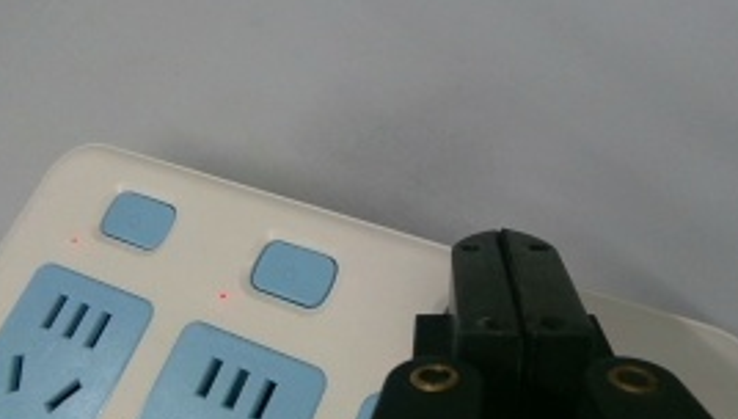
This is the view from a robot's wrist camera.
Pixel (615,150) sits 5.7 inches from the camera.
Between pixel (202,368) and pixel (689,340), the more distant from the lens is pixel (202,368).
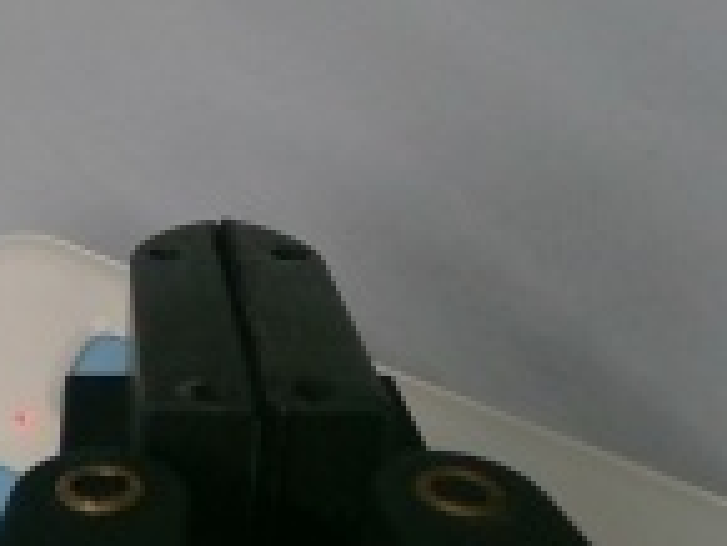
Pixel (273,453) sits 3.0 inches from the camera.
